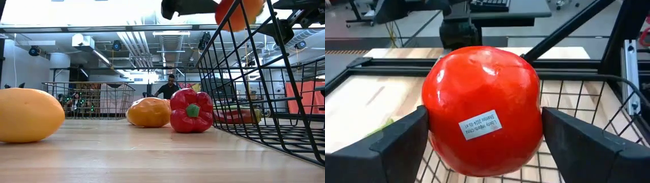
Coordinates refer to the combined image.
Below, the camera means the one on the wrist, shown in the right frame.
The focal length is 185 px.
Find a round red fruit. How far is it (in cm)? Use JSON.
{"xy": [482, 109], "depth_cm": 9.1}
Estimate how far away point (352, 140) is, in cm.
37.1
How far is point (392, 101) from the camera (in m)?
0.460
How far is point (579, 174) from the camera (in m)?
0.074
